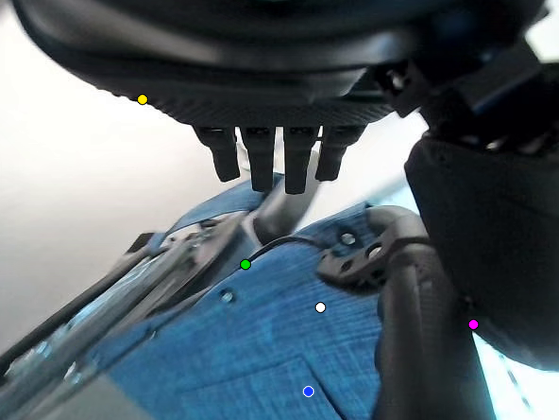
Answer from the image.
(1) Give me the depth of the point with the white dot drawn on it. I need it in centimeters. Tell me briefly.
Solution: 15.4 centimeters or so.
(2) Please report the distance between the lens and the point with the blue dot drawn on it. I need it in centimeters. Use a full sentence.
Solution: The camera is 17.3 centimeters from the point with the blue dot drawn on it.
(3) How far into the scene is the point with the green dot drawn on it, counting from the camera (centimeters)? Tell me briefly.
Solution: It's about 18.2 centimeters away.
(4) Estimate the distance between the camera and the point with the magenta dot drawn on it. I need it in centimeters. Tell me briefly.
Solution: 6.5 centimeters.
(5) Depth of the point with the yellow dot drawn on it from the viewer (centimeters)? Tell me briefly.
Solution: Depth: 6.4 centimeters.
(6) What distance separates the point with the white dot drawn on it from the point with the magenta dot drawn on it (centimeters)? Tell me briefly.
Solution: I'd say 9.5 centimeters.
